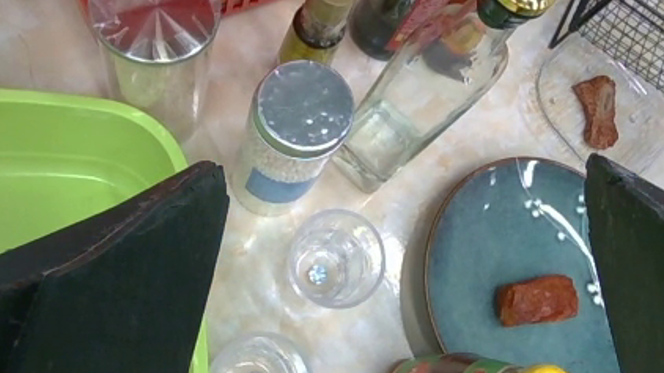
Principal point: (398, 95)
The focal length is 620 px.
Where does the metal lid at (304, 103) lie, in cm, relative to the point between the gripper's closed fingertips? Use camera axes x right, y down, z forward. (-5.4, -1.5, 19.8)
